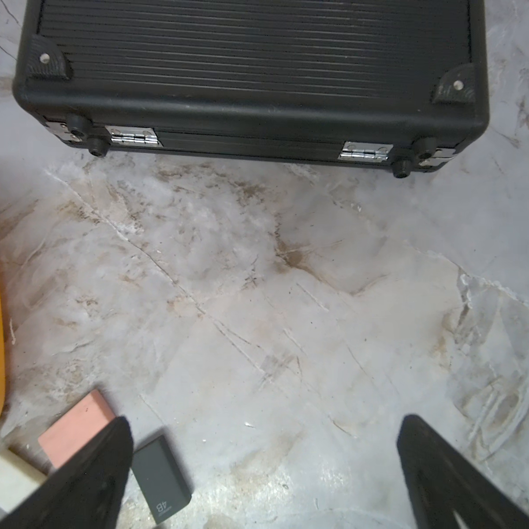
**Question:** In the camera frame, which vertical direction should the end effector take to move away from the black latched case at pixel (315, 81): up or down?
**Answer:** down

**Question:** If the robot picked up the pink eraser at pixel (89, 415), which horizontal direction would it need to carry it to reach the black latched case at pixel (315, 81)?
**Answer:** right

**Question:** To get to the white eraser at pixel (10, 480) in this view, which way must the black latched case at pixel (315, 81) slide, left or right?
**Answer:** left

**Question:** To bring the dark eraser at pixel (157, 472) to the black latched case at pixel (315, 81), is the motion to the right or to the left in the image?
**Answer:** right

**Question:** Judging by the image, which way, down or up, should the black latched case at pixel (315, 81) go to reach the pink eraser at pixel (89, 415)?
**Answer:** down

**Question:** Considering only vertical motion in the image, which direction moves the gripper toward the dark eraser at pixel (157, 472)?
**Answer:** down

